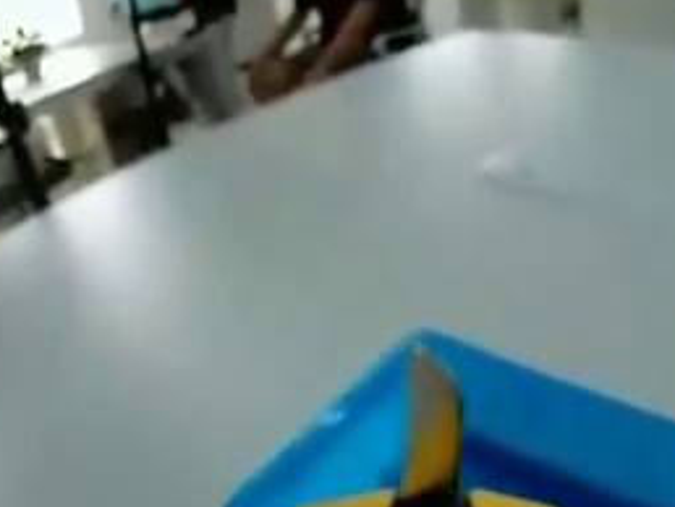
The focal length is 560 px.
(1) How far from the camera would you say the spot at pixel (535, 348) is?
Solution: 29.2 cm.
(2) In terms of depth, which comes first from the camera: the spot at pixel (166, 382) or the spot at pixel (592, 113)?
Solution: The spot at pixel (166, 382).
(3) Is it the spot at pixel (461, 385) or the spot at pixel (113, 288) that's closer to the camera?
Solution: The spot at pixel (461, 385).
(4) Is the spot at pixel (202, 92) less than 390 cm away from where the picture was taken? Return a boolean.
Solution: True
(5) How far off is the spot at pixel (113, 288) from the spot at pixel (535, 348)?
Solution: 33.4 cm.
